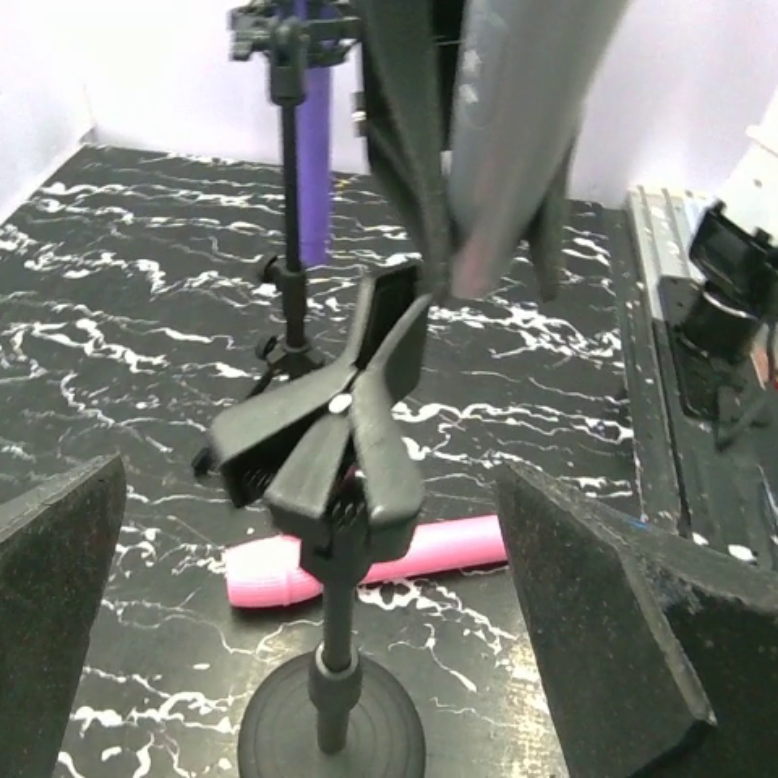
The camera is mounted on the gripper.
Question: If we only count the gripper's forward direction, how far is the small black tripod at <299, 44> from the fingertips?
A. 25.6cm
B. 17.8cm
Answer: A

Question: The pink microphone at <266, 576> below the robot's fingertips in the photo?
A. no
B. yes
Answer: B

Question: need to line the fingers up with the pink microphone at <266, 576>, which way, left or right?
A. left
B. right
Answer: A

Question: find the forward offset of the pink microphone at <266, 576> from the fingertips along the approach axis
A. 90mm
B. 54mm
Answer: A

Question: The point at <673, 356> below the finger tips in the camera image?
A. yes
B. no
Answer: B

